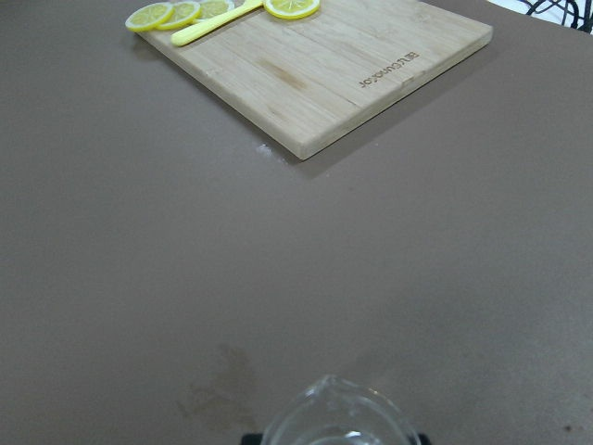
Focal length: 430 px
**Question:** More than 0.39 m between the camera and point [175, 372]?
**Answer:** no

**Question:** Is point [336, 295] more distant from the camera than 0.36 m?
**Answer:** no

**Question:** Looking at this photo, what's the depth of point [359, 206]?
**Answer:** 0.305 m from the camera.

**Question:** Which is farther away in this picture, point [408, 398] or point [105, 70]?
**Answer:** My answer is point [105, 70].

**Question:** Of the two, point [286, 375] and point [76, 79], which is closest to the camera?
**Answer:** It looks like point [286, 375] is nearer.

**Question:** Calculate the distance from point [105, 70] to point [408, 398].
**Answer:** ~0.443 m

